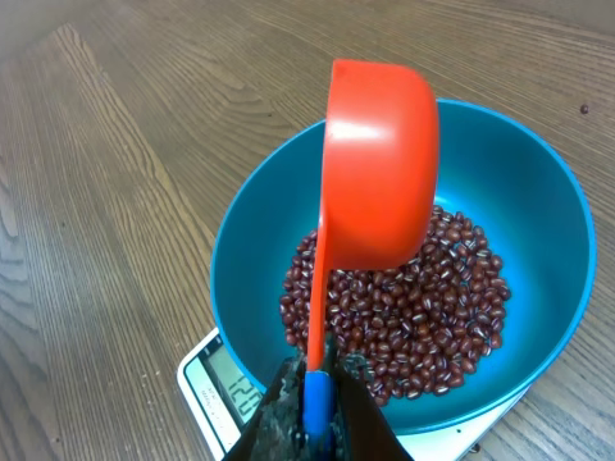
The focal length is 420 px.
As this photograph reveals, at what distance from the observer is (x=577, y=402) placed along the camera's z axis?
20.8 cm

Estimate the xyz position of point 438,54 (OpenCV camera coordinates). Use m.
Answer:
(0.128, -0.171, 0.396)

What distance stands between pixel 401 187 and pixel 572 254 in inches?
4.13

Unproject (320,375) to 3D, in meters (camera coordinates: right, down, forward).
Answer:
(0.003, 0.027, 0.076)

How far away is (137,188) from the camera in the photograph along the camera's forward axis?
1.396 feet

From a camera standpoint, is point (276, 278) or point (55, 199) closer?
point (276, 278)

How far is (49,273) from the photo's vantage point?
398 millimetres

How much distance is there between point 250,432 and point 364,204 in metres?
0.060

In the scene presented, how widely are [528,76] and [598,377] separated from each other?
0.250 m

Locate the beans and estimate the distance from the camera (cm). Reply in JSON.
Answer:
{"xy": [437, 307], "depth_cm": 20.7}

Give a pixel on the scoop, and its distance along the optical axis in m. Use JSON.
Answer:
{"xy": [379, 167], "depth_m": 0.102}

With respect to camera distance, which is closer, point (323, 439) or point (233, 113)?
point (323, 439)

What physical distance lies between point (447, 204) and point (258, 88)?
0.937ft

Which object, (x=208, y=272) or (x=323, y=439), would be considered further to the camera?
(x=208, y=272)

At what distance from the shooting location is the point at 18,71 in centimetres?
69.8

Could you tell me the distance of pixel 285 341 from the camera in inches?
8.65

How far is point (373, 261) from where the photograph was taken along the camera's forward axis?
4.50 inches

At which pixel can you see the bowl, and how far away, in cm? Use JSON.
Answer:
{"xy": [552, 219], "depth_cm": 18.1}

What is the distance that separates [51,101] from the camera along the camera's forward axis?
597mm

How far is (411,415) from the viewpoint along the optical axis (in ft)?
0.598
